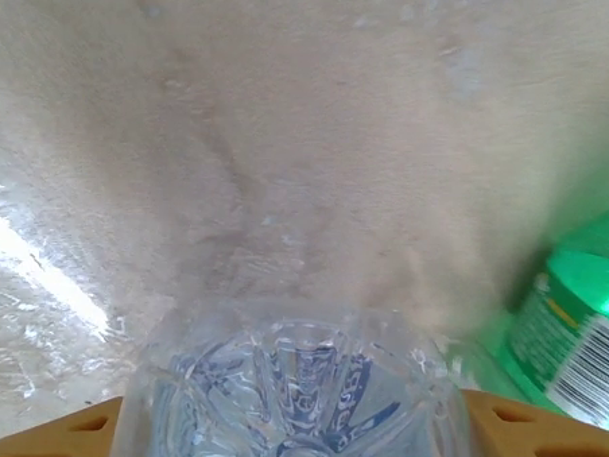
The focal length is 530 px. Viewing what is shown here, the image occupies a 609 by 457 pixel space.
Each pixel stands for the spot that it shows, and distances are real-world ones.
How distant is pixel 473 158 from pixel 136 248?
0.318 feet

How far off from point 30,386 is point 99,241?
50 millimetres

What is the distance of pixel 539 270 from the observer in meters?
0.187

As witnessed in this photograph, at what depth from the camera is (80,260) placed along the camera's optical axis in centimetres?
12.9

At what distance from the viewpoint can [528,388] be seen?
164mm

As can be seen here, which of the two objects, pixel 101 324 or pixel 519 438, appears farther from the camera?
pixel 101 324

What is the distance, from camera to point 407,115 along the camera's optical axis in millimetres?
138

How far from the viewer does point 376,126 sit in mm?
136

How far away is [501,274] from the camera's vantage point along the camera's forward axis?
0.182 meters

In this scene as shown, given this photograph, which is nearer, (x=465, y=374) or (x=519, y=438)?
(x=519, y=438)

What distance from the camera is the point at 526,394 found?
166 mm

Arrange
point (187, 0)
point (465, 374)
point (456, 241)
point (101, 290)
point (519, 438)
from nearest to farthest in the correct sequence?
point (519, 438)
point (187, 0)
point (101, 290)
point (456, 241)
point (465, 374)

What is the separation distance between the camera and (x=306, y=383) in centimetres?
7.9

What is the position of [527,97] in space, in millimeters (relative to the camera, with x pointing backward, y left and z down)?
(-147, -62, -37)

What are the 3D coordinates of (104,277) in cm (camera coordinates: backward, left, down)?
(-13.3, 5.1, 1.2)

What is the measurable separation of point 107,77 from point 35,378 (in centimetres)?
8.7

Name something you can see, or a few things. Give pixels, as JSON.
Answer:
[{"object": "clear bottle", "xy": [298, 446]}]

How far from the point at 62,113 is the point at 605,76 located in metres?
0.146
